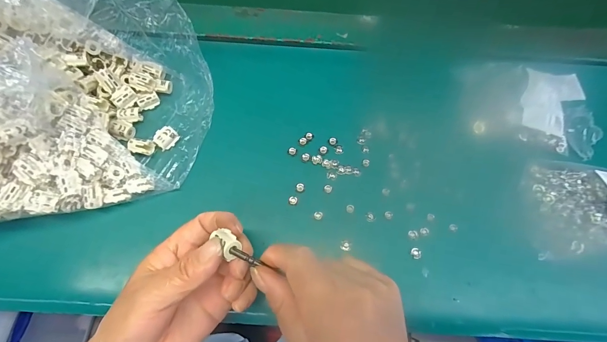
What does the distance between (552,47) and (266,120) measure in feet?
1.327

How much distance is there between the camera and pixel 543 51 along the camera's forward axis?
41.7 centimetres

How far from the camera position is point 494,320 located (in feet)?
0.864

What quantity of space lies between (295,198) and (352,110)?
0.122 meters

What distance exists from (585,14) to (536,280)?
696 millimetres

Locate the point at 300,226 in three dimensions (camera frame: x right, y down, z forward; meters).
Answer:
(-0.003, 0.053, 0.289)

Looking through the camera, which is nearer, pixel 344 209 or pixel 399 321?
pixel 399 321

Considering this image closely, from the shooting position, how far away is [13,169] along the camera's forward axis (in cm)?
25.3

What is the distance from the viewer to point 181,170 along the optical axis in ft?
0.994

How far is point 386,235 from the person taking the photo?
0.947 feet

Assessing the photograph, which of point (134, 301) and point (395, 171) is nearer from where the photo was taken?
point (134, 301)

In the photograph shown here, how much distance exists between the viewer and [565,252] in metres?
0.277

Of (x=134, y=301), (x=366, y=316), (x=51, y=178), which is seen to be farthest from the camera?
(x=51, y=178)

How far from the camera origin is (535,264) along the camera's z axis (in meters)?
0.275

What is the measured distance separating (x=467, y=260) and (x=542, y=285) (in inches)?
2.58

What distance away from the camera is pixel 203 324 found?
22.9 cm

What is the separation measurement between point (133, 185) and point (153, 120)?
0.081 meters

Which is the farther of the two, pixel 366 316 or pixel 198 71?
pixel 198 71

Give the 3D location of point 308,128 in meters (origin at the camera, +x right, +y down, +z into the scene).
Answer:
(0.005, -0.046, 0.328)

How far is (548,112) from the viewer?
0.322m

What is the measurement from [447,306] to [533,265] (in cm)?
8.9

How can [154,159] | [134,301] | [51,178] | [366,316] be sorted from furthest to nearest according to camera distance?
[154,159]
[51,178]
[134,301]
[366,316]

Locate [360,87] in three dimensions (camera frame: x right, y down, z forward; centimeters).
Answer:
(6.5, -9.5, 35.0)
